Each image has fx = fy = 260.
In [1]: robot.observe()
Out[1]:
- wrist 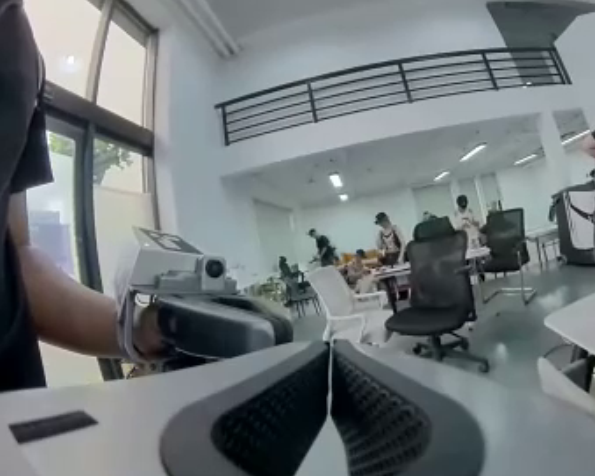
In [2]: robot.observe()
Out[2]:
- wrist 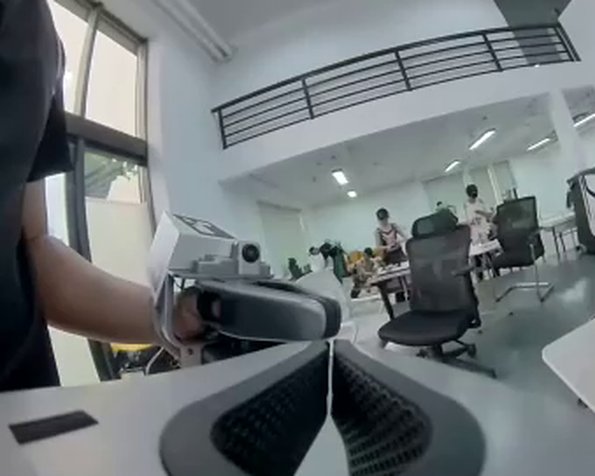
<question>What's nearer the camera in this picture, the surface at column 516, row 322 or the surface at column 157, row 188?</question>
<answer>surface at column 516, row 322</answer>
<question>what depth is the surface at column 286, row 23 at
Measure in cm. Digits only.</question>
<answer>399</answer>
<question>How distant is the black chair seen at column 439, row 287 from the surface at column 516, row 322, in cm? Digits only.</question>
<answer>95</answer>
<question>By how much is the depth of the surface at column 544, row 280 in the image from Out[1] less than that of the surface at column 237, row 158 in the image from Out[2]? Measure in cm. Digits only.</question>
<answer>167</answer>
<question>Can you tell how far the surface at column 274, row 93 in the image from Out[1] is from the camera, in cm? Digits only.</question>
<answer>418</answer>
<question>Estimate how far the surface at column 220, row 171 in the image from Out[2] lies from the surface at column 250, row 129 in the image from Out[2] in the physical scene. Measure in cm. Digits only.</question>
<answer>86</answer>
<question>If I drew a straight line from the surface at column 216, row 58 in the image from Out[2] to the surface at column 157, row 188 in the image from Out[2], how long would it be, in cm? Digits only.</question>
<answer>293</answer>
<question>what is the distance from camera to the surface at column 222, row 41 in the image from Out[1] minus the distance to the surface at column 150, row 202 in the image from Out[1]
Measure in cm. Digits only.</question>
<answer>82</answer>
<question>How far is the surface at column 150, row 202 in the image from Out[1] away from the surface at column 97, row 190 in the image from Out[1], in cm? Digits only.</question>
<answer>73</answer>
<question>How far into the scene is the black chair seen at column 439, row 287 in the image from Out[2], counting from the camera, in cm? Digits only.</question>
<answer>167</answer>
